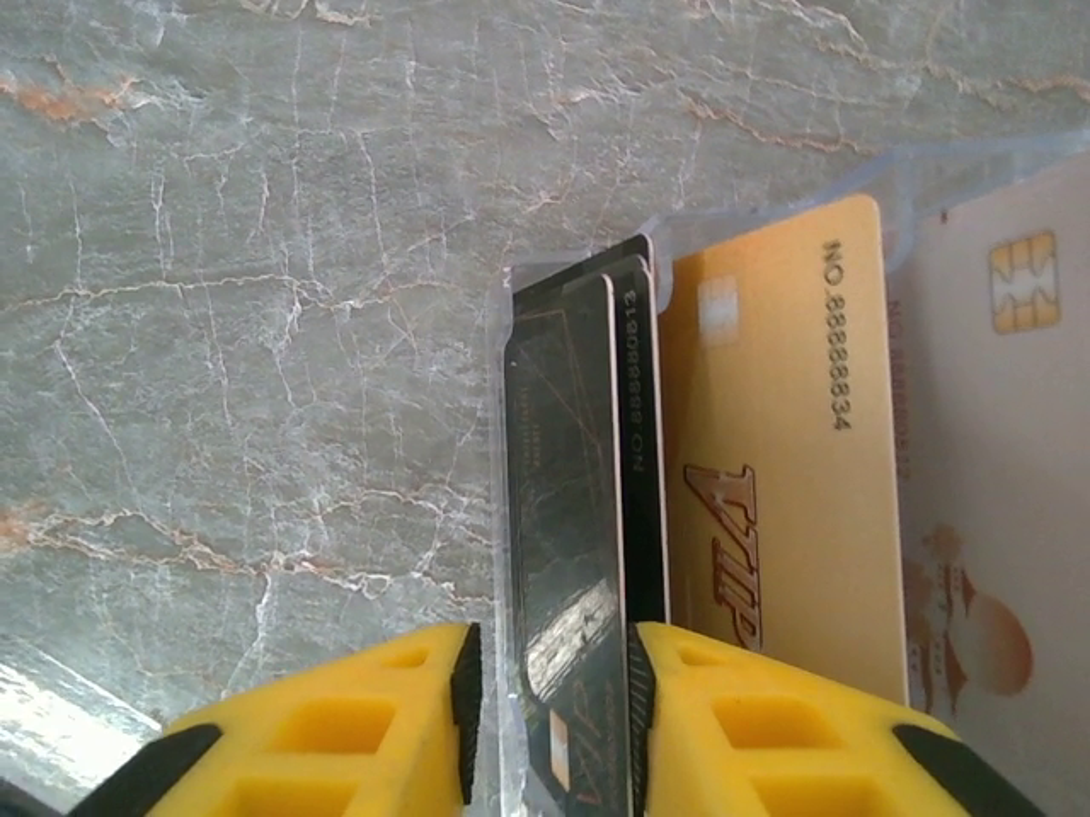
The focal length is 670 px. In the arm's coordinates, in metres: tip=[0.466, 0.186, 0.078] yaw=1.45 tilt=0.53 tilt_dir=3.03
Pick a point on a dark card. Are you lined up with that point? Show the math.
Dark card: pixel (571, 494)
Where the gripper would land: (554, 625)
Gap right in the picture: about 0.003 m
Gap up in the picture: about 0.022 m
Picture right, in the arm's axes = (cos(yaw), sin(yaw)) = (cos(1.45), sin(1.45)) = (0.121, 0.993)
Picture up, in the arm's axes = (-sin(yaw), cos(yaw)) = (-0.993, 0.121)
Move = gap right * picture right + gap up * picture up = 0.003 * (0.121, 0.993) + 0.022 * (-0.993, 0.121) = (-0.021, 0.006) m
Target = tip + move = (0.466, 0.186) + (-0.021, 0.006) = (0.445, 0.192) m
Length of the move = sqrt((-0.021)^2 + 0.006^2) = 0.022 m
Lined up (within 0.02 m)? 0.022 >= 0.02, so no
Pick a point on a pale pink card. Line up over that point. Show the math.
Pale pink card: pixel (997, 494)
Where the gripper would land: (554, 625)
Gap right in the picture: about 0.055 m
Gap up in the picture: about 0.023 m
Picture right, in the arm's axes = (cos(yaw), sin(yaw)) = (cos(1.45), sin(1.45)) = (0.121, 0.993)
Picture up, in the arm's axes = (-sin(yaw), cos(yaw)) = (-0.993, 0.121)
Move = gap right * picture right + gap up * picture up = 0.055 * (0.121, 0.993) + 0.023 * (-0.993, 0.121) = (-0.016, 0.057) m
Target = tip + move = (0.466, 0.186) + (-0.016, 0.057) = (0.450, 0.243) m
Length of the move = sqrt((-0.016)^2 + 0.057^2) = 0.059 m
Lined up already (within 0.02 m)? 0.059 >= 0.02, so no
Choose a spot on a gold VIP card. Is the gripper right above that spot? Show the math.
Gold VIP card: pixel (775, 460)
Where the gripper would land: (554, 625)
Gap right in the picture: about 0.032 m
Gap up in the picture: about 0.027 m
Picture right, in the arm's axes = (cos(yaw), sin(yaw)) = (cos(1.45), sin(1.45)) = (0.121, 0.993)
Picture up, in the arm's axes = (-sin(yaw), cos(yaw)) = (-0.993, 0.121)
Move = gap right * picture right + gap up * picture up = 0.032 * (0.121, 0.993) + 0.027 * (-0.993, 0.121) = (-0.023, 0.035) m
Target = tip + move = (0.466, 0.186) + (-0.023, 0.035) = (0.443, 0.221) m
Length of the move = sqrt((-0.023)^2 + 0.035^2) = 0.042 m
Lined up (within 0.02 m)? 0.042 >= 0.02, so no
